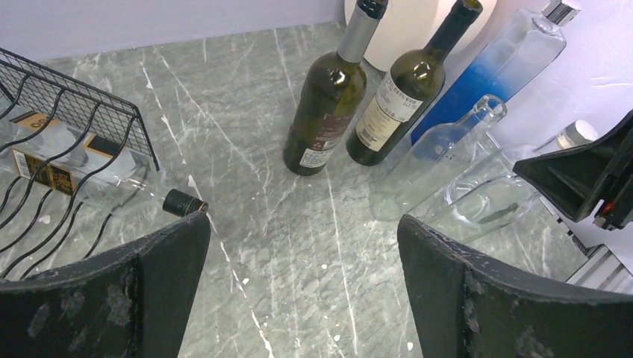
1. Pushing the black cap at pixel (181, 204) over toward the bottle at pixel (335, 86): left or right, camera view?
Right.
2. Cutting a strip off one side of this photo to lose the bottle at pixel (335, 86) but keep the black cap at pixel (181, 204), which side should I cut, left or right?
Right.
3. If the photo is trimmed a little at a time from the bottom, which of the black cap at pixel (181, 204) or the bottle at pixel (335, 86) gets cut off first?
The black cap.
